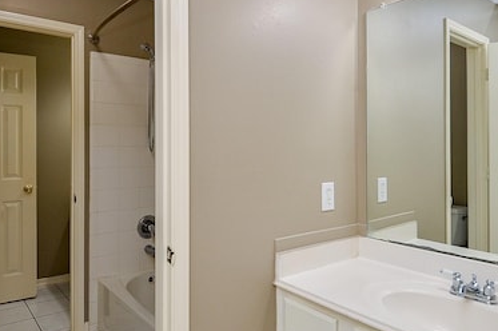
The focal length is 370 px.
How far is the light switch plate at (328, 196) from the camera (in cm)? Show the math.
Endpoints: (328, 181), (328, 211)
Real size ≈ 12.9 cm
Size in the image = 211 - 181 = 30 px
Depth = focal length × real size / size in the image = 370 × 12.9 / 30 = 159.1 cm
